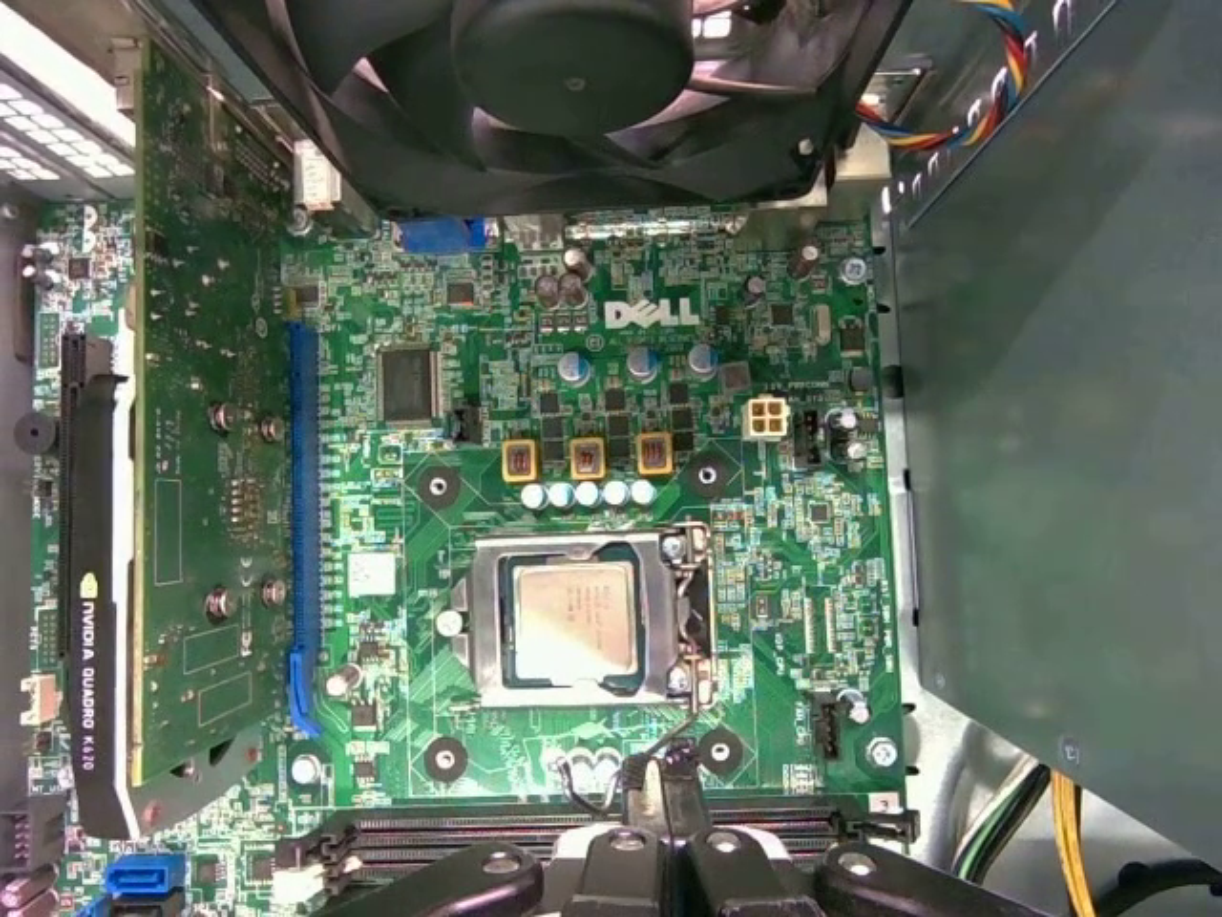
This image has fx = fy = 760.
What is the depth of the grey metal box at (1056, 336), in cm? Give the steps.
Physical size ~ 13.0 cm
Opposite edges: (1056, 62), (1056, 767)
Apparent size = 767 - 62 = 705 px
Distance = focal length * physical size / apparent size = 760 * 13.0 / 705 = 14.0 cm
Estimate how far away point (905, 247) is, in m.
0.210
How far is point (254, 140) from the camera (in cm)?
19.1
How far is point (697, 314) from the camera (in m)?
0.213
